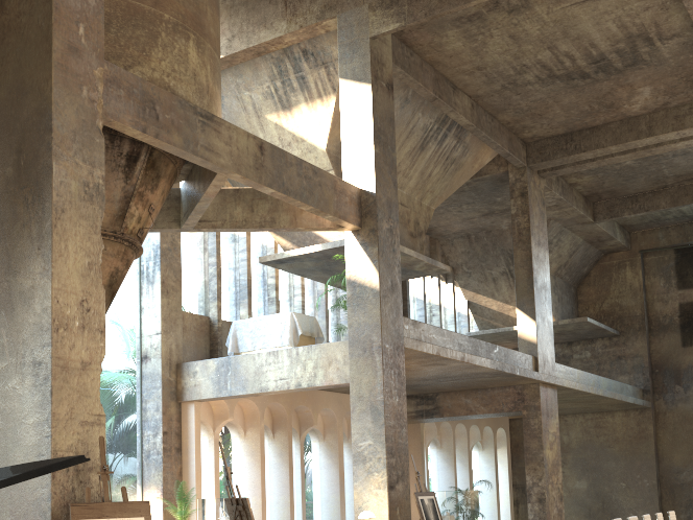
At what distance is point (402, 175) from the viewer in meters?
19.4

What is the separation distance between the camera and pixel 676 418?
2753 cm

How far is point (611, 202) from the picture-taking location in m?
25.8

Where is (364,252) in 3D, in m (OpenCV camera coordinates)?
(0.29, -0.11, 14.57)

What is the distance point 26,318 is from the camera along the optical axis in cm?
813

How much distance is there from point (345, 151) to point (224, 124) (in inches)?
136

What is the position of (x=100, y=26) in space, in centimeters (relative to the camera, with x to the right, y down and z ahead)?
(-236, -221, 916)

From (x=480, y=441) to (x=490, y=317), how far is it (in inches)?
150

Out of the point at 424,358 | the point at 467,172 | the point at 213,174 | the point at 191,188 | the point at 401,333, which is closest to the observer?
the point at 213,174

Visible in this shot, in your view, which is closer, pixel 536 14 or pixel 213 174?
pixel 213 174

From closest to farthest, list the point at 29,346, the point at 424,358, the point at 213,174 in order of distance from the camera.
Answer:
the point at 29,346 → the point at 213,174 → the point at 424,358

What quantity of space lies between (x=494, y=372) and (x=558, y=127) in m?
5.97

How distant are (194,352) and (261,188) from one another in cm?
573

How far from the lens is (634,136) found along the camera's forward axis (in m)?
20.3

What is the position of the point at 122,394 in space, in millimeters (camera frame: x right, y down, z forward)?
(-14643, 8718, 59124)

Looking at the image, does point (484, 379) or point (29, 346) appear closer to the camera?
point (29, 346)

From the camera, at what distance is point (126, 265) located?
1215 cm

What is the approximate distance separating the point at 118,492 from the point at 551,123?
41771 mm

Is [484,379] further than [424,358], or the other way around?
[484,379]

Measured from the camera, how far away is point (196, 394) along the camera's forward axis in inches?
645

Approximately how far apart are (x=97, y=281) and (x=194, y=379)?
8.24 meters

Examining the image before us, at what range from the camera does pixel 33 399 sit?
7.90 metres

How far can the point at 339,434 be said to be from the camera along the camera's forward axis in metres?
20.5
